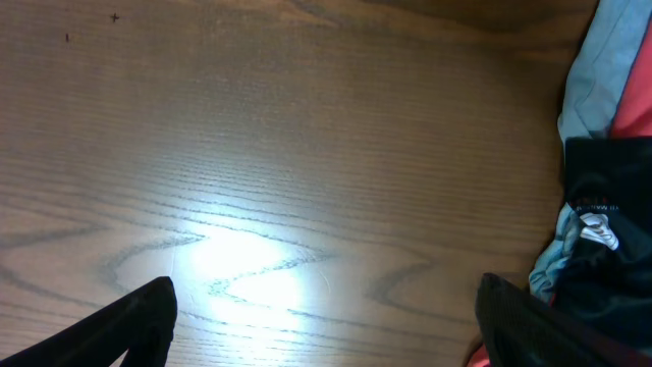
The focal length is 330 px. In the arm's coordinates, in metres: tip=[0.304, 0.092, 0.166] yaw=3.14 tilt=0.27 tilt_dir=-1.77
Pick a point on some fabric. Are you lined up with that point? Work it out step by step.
Fabric: at (633, 121)
Spot straight below the gripper: (312, 188)
Offset right in the image ~ 0.250 m
Offset up in the image ~ 0.054 m
Image right, in the arm's axes = (cos(yaw), sin(yaw)) = (cos(3.14), sin(3.14)) = (-1.000, 0.002)
Image up, in the arm's axes = (-sin(yaw), cos(yaw)) = (-0.002, -1.000)
Move = offset right * image right + offset up * image up = 0.250 * (-1.000, 0.002) + 0.054 * (-0.002, -1.000) = (-0.250, -0.053) m
Target = tip + move = (0.304, 0.092) + (-0.250, -0.053) = (0.054, 0.039) m
Length of the move = sqrt((-0.250)**2 + (-0.053)**2) = 0.256 m
Lined up (within 0.02 m)? 0.256 >= 0.02, so no
